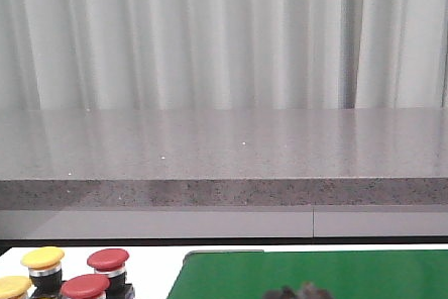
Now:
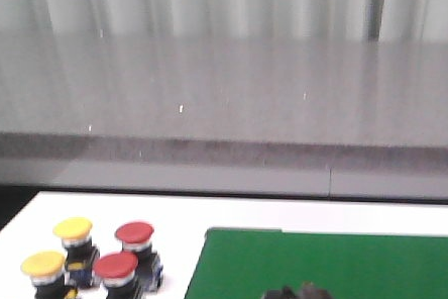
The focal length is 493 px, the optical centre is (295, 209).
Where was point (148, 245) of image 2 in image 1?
[122, 272]
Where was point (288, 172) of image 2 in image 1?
[270, 211]
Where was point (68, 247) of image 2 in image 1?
[35, 277]
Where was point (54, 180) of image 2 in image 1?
[30, 235]
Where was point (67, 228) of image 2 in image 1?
[36, 257]
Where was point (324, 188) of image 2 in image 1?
[308, 227]
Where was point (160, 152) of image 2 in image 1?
[140, 195]
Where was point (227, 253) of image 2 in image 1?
[206, 272]
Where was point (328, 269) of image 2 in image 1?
[313, 281]
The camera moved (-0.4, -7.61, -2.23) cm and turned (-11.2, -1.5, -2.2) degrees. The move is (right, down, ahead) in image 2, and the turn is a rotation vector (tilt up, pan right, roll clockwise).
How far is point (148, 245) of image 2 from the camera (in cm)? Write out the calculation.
Match in image 1: (122, 272)
Lens distortion: small
With the camera's turn undone = (122, 272) rotated by (11.2, 1.5, 2.2) degrees = (137, 169)
Parallax in y = 169 - 245 = -76 px
Pixels from centre = 169 - 209 = -40 px
Depth = (focal length * move down - pixels from centre * move ahead) / parallax = (493 * (-7.61) - (-40) * (-2.23)) / (-76) = (-3751.73 - 89.2) / (-76) = -3840.93 / (-76) = 50.5 cm
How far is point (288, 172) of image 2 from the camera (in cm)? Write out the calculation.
Match in image 1: (270, 211)
Lens distortion: small
With the camera's turn undone = (270, 211) rotated by (11.2, 1.5, 2.2) degrees = (284, 113)
Parallax in y = 113 - 172 = -59 px
Pixels from centre = 113 - 209 = -96 px
Depth = (focal length * move down - pixels from centre * move ahead) / parallax = (493 * (-7.61) - (-96) * (-2.23)) / (-59) = (-3751.73 - 214.08) / (-59) = -3965.81 / (-59) = 67.2 cm
